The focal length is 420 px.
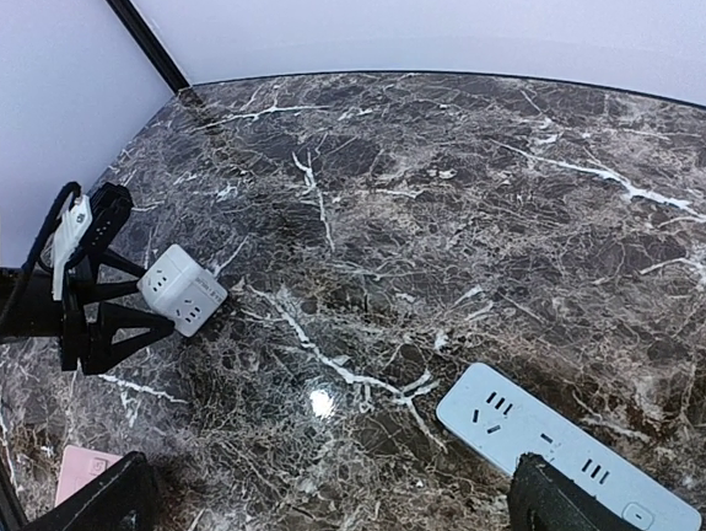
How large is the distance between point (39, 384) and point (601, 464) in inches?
23.18

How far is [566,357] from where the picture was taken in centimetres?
25.0

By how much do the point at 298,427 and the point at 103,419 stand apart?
0.22 m

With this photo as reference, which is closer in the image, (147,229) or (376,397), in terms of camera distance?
(376,397)

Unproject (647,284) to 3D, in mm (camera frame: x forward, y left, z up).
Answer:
(253, -213, -13)

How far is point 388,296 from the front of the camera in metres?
0.33

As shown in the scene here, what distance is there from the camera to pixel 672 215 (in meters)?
0.27

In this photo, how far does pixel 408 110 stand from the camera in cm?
45.4

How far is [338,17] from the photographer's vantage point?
20.05 inches

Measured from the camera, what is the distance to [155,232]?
0.50 m

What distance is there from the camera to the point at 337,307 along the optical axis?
0.34m

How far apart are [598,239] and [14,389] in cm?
70.7

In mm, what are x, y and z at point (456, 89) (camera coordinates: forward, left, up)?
(448, -120, 203)

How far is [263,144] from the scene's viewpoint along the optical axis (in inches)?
20.39

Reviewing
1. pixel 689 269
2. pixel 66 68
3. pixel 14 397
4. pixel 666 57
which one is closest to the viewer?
pixel 689 269

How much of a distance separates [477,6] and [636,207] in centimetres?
28.4

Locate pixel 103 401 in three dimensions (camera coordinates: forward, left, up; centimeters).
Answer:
(36.6, 25.6, -14.0)

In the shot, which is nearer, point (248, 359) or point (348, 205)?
point (248, 359)

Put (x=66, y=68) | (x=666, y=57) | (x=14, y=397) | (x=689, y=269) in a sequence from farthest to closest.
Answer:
(x=66, y=68)
(x=14, y=397)
(x=666, y=57)
(x=689, y=269)

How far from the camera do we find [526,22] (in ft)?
1.27

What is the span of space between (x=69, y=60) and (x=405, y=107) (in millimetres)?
660

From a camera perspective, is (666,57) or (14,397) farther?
(14,397)

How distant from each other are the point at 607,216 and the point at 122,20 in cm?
90.1
